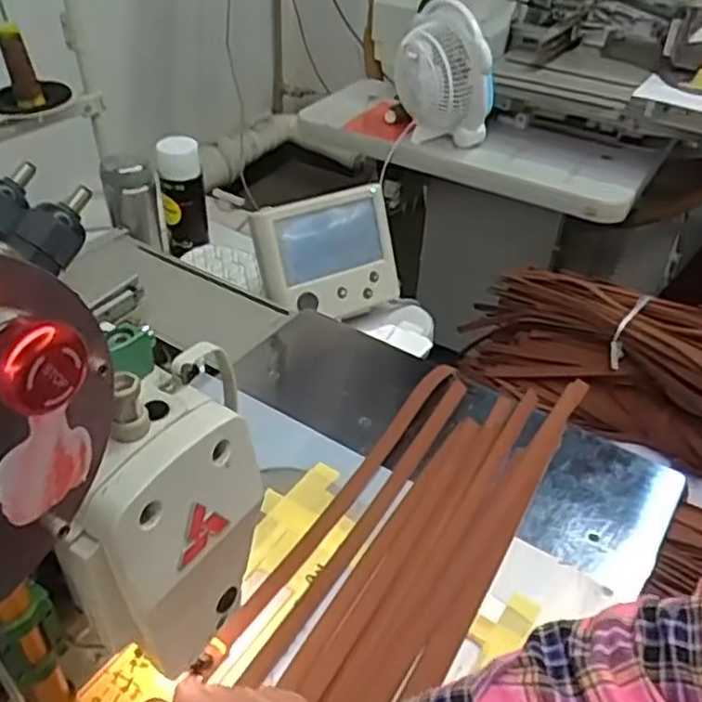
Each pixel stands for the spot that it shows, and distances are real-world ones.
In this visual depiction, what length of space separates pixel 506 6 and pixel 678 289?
95.5 centimetres

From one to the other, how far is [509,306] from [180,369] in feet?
3.339

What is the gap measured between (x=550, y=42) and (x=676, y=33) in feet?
0.945

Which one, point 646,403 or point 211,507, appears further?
point 646,403

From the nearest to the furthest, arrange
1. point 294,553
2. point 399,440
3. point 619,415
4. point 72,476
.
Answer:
point 72,476 → point 294,553 → point 399,440 → point 619,415

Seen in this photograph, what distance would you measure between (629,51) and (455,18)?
559 mm

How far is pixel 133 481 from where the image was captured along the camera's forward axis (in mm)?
344

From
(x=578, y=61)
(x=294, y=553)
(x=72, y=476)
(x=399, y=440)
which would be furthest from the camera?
(x=578, y=61)

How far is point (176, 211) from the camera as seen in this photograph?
1.114 metres

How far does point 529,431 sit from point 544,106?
1.191 m

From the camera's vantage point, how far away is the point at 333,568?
2.000 ft

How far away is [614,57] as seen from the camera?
5.758 feet

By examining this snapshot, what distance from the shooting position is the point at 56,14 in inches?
41.00

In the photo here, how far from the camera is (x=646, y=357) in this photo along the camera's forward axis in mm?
1173

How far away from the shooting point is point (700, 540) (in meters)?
1.037

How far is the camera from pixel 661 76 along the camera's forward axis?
167.2 centimetres

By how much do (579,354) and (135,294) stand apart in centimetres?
75.9

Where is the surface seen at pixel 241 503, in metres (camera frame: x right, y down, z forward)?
(-0.061, 0.085, 0.410)

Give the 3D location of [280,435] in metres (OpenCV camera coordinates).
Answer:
(-0.073, 0.088, 0.767)

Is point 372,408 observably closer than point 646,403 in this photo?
Yes

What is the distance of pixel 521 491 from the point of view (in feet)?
2.287

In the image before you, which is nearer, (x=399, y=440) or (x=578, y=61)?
(x=399, y=440)

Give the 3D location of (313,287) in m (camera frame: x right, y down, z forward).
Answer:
(-0.052, -0.087, 1.006)
